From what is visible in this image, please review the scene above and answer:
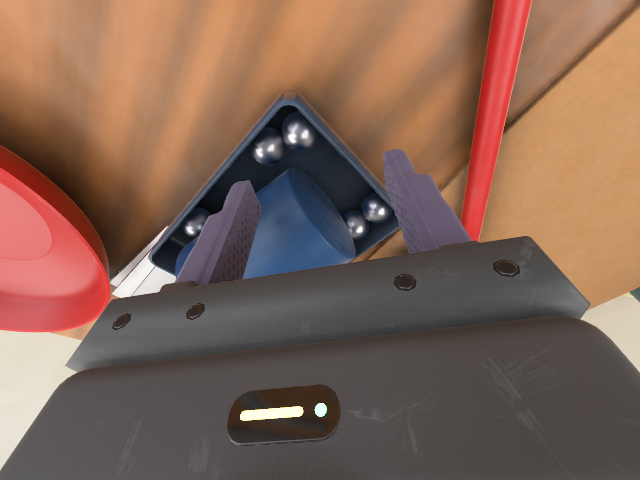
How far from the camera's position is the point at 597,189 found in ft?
0.768

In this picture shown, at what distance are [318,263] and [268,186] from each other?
0.206 feet

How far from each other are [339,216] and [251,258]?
3.41 inches

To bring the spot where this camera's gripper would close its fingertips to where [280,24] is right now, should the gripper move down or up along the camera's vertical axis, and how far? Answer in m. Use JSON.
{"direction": "up", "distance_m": 0.099}

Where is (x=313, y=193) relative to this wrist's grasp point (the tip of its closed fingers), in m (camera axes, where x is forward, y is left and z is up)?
(0.051, 0.004, 0.003)

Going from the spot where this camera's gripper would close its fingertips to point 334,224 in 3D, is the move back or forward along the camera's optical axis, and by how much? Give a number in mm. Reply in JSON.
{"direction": "forward", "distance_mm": 50}

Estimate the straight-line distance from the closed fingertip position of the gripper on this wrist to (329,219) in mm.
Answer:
50

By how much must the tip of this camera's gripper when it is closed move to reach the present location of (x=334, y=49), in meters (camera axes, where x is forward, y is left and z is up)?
(0.024, -0.010, 0.090)

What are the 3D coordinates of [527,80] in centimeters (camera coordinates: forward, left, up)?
(18.5, -14.1, 10.9)

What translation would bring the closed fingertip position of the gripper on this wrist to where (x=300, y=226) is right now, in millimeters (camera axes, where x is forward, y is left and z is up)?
(15, 11, -24)

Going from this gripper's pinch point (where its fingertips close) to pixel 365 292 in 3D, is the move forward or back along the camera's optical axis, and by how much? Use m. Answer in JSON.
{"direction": "back", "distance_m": 0.089}

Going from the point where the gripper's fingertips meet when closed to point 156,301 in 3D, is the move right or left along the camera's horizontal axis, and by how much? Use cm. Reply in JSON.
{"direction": "left", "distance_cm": 4.3}

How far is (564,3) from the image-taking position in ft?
0.522

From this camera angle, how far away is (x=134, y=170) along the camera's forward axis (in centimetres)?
22.9

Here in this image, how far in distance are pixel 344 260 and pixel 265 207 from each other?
63mm

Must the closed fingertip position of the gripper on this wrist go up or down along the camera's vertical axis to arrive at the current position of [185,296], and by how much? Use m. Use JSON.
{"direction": "down", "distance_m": 0.047}

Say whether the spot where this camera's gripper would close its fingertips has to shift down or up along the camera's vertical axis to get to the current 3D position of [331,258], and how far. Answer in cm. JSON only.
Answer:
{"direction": "down", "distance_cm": 4.4}

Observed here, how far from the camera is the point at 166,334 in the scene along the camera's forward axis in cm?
6.3

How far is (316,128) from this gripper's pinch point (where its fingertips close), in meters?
0.043

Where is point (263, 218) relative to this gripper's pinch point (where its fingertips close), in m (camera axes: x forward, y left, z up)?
(0.023, 0.035, -0.018)
